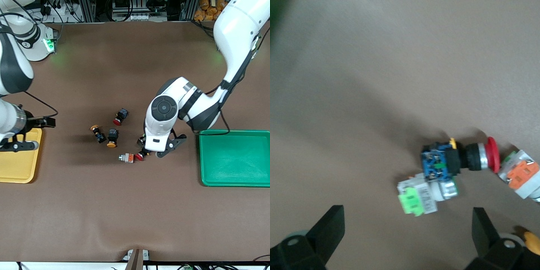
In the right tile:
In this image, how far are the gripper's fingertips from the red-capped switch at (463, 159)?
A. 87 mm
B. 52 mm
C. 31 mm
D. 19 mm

A. 87 mm

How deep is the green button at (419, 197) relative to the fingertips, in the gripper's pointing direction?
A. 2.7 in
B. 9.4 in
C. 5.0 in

A. 2.7 in

